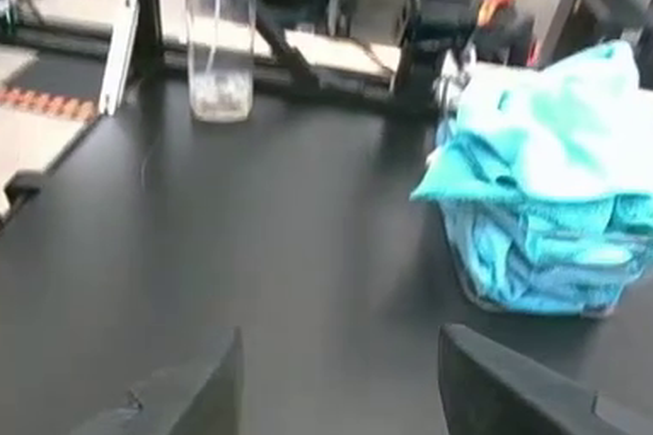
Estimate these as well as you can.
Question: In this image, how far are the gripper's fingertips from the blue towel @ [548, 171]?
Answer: approximately 38.8 cm

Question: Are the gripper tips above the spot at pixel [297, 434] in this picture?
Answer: yes

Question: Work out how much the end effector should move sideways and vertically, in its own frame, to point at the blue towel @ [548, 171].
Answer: 19.0 cm right and 3.6 cm down

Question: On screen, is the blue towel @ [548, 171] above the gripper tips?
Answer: yes

